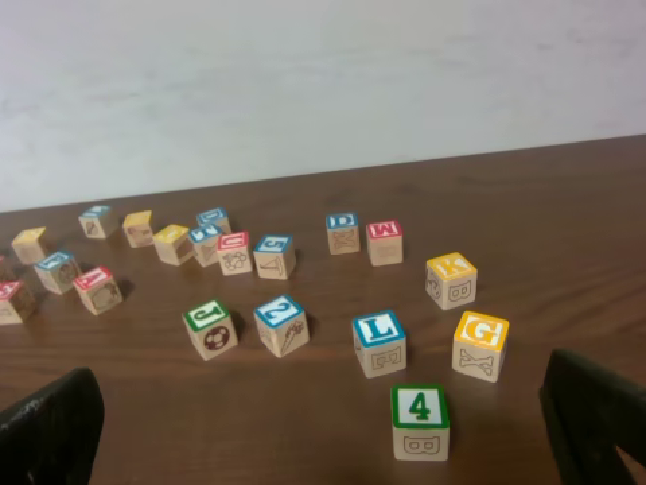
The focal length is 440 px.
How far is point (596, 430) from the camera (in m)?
0.078
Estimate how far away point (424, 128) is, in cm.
59.6
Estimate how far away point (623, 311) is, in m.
0.325
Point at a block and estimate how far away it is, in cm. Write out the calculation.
Position in the image: (481, 332)
Edges: (472, 374), (487, 315)
Size in pixels = √((487 − 472)² + (374 − 315)²) = 61 px
True size ≈ 4.0 cm
Distance = focal length × true size / size in pixels = 440 × 4.0 / 61 = 28.9 cm
